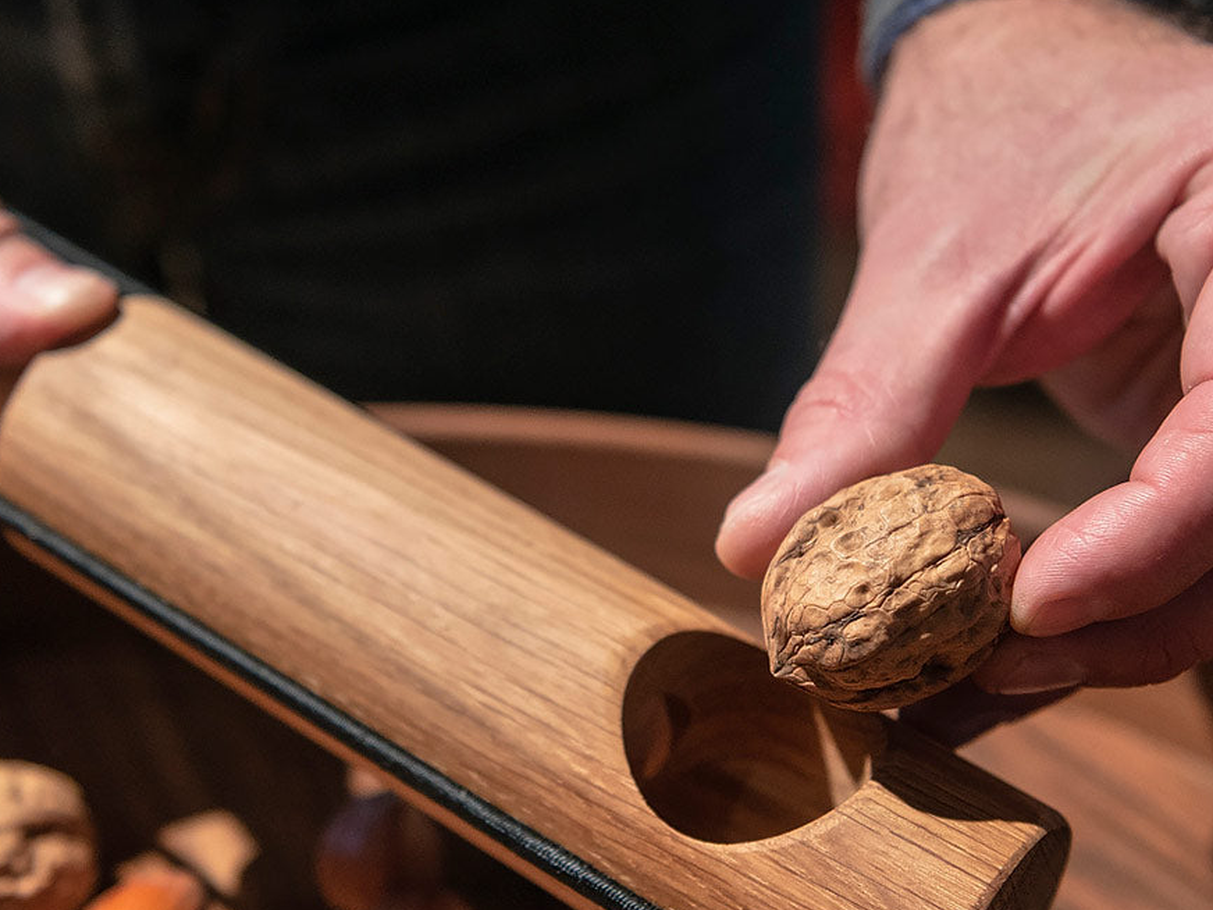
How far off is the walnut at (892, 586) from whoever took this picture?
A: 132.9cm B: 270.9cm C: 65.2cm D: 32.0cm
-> D
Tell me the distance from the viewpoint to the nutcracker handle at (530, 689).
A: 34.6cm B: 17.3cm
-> A
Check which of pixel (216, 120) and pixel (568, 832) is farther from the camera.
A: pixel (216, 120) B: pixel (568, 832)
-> A
